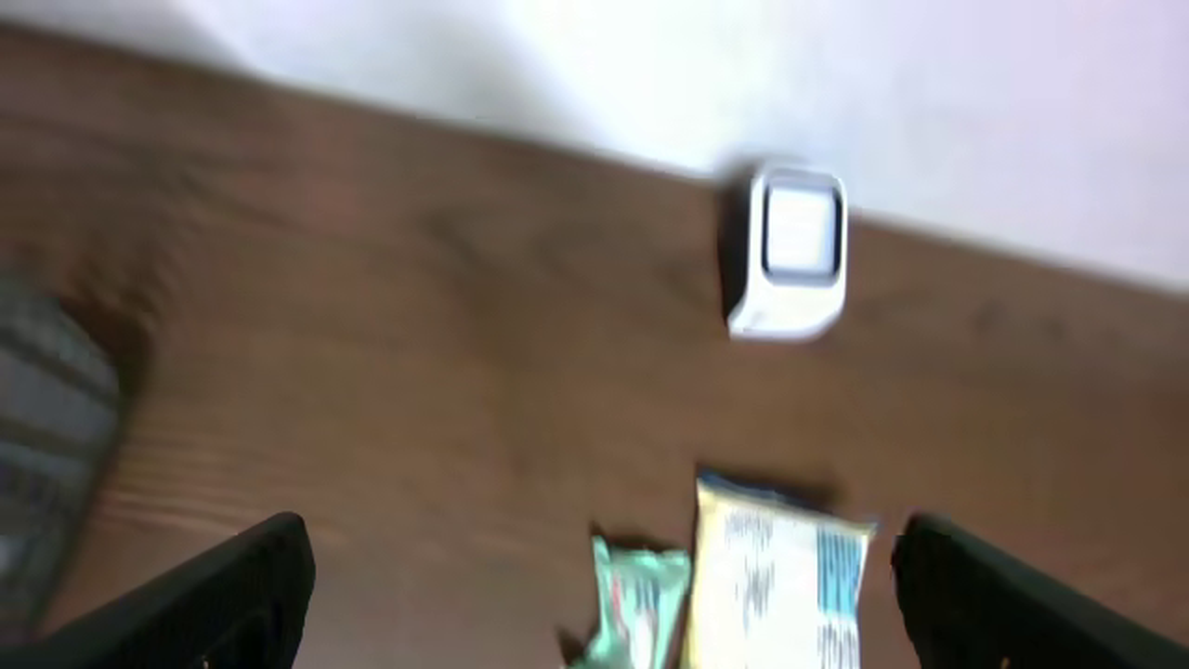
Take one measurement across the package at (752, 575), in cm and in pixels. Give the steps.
Physical size ≈ 10.8 cm
Edge pixels: (695, 571), (858, 585)
Size in the image = √((858 - 695)² + (585 - 571)²) = 164 px
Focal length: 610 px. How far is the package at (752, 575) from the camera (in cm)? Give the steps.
Depth = focal length × physical size / size in the image = 610 × 10.8 / 164 = 40.2 cm
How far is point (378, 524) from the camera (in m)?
0.41
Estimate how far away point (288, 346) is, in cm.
43.1
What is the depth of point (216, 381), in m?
0.41
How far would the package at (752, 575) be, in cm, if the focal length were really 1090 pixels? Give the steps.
Depth = focal length × physical size / size in the image = 1090 × 10.8 / 164 = 71.8 cm
